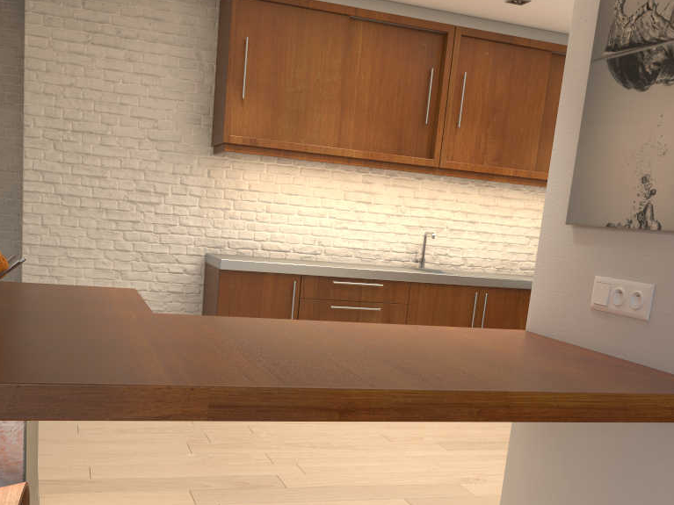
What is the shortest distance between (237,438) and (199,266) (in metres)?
2.04

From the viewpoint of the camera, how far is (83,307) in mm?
2399

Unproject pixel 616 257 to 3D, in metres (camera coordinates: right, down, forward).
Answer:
(0.87, 0.02, 2.47)

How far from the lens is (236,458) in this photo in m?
3.84

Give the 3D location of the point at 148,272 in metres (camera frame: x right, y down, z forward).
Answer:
(-1.43, 0.15, 5.81)

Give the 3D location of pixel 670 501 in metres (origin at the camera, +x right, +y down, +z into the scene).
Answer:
(0.94, 0.70, 2.12)

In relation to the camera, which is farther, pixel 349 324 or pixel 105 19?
pixel 105 19

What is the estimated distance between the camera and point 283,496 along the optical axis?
337 centimetres

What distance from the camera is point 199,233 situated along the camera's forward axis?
593cm

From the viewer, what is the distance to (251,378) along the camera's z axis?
1589 millimetres

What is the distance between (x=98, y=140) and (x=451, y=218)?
2895 millimetres

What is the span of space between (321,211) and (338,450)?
8.24ft

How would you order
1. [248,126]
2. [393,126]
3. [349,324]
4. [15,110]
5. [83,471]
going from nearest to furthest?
[349,324] < [83,471] < [248,126] < [393,126] < [15,110]

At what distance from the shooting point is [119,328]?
2078 mm

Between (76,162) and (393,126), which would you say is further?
(393,126)

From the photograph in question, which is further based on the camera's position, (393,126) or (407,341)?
(393,126)

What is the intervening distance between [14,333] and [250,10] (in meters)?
4.10

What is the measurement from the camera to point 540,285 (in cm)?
282

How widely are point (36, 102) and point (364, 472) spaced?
353 centimetres

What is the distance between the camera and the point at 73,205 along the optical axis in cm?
561

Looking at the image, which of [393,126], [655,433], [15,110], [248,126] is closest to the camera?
[655,433]

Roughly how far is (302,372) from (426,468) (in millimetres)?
2511

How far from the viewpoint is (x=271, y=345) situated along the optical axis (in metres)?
2.02
